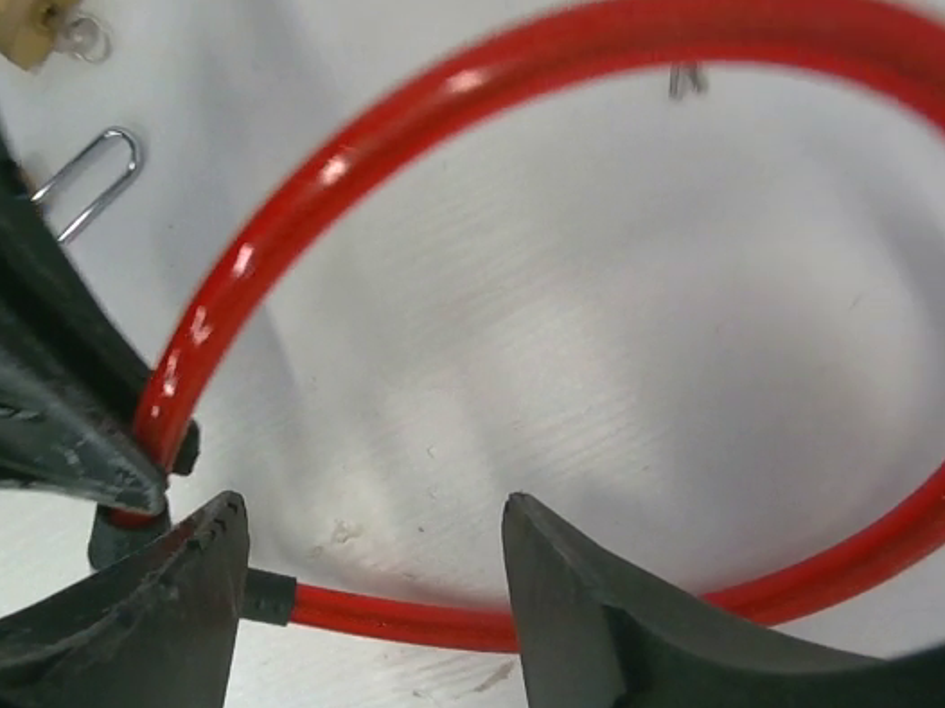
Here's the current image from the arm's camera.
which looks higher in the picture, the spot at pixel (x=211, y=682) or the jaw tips The jaw tips
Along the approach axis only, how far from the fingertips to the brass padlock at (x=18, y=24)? Around 9.1 inches
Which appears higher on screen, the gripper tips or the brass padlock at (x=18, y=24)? The brass padlock at (x=18, y=24)
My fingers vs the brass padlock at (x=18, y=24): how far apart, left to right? 6.0 inches to the left
